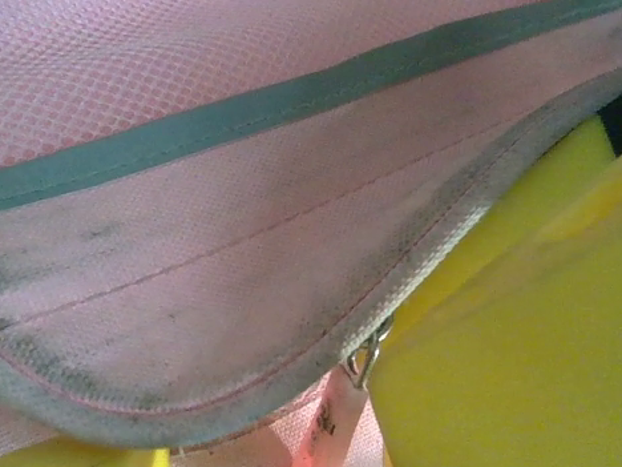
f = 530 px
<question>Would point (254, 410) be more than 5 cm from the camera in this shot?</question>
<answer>Yep.</answer>
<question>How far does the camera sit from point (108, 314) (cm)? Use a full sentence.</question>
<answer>Along the camera's viewing axis, point (108, 314) is 8.4 cm out.</answer>
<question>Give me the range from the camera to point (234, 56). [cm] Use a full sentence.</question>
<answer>From the viewpoint of this photo, point (234, 56) is 11.5 cm away.</answer>
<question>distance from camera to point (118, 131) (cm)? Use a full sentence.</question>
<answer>From the viewpoint of this photo, point (118, 131) is 10.0 cm away.</answer>
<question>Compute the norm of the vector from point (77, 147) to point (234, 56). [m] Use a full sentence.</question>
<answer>The vector from point (77, 147) to point (234, 56) has a length of 0.040 m.</answer>
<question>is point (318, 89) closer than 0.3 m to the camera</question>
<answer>Yep.</answer>
